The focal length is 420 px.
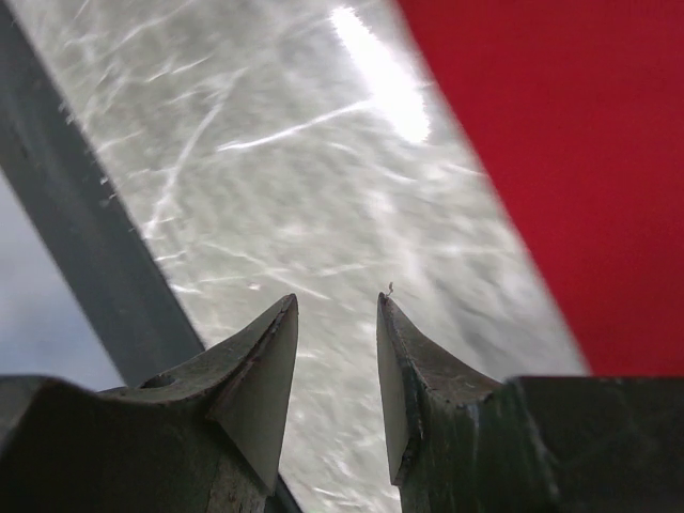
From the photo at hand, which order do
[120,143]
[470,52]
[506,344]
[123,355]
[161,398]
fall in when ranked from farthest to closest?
1. [123,355]
2. [120,143]
3. [506,344]
4. [470,52]
5. [161,398]

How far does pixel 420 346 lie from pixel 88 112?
30.7 cm

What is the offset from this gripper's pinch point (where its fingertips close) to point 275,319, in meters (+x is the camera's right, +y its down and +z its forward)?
(-0.016, 0.000, -0.031)

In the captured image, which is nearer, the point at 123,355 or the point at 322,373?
the point at 322,373

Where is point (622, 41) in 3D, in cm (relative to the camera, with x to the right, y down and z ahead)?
(9.2, -7.2, 14.0)

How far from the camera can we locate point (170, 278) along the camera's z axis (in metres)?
0.30

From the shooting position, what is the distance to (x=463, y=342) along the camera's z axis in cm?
20.0

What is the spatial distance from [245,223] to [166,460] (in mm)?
202

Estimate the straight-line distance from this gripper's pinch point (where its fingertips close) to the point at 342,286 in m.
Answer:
0.08

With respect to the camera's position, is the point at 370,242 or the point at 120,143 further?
the point at 120,143

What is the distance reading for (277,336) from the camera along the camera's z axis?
11.3cm

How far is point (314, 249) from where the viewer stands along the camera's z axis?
228 millimetres

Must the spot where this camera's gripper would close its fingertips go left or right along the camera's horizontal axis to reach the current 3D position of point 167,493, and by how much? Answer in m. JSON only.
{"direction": "left", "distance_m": 0.019}

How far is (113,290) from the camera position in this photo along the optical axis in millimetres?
331

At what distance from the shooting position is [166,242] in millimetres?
289

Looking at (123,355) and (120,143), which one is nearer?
(120,143)

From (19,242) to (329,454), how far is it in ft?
1.15

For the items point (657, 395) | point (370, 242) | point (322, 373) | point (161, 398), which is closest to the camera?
point (657, 395)

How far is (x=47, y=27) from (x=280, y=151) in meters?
0.22

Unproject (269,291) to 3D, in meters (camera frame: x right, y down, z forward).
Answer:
(-0.048, 0.022, 0.252)

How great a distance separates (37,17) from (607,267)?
0.39 m

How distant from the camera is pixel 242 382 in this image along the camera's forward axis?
0.08 meters

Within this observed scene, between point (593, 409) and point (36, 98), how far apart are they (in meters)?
0.41

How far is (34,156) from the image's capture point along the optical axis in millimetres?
335

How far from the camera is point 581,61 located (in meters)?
0.15

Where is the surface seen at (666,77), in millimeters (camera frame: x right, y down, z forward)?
(104, -58, 137)

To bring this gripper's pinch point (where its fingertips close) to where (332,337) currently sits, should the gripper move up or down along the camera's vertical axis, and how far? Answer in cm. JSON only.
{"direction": "down", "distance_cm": 2.8}
